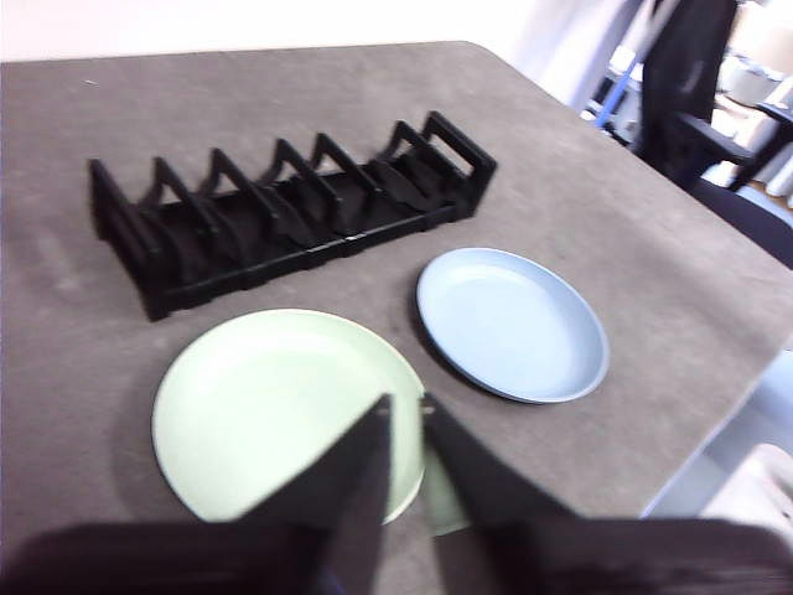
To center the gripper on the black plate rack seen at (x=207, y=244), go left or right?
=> left
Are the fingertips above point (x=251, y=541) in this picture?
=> yes
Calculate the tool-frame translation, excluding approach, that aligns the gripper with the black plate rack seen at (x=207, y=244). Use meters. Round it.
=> left 0.16 m and down 0.05 m
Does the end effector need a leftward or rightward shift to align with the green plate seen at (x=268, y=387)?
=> left
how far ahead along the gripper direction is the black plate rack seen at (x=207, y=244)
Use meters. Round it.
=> 0.34 m
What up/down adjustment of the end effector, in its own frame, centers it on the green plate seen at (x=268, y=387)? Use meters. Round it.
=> down 0.15 m
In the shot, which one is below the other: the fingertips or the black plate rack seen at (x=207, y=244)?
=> the fingertips
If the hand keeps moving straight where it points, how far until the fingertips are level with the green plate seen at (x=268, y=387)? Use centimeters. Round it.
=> 29 cm
